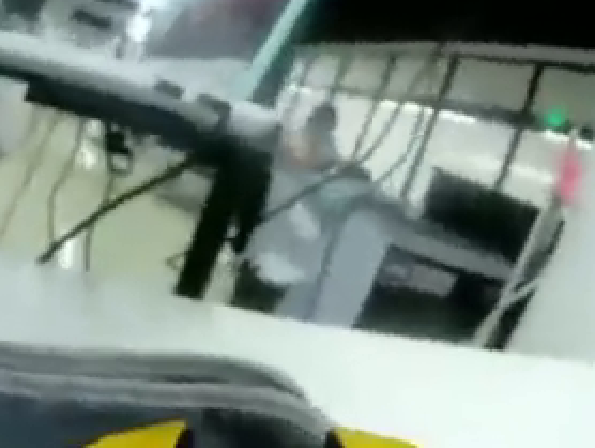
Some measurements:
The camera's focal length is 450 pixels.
viewer distance to point (581, 166) ... 2.3 metres
range to point (465, 202) ... 3.8 metres
Euclidean distance point (548, 386) to point (581, 166) ... 2.4 metres
range to point (394, 251) ... 2.0 metres
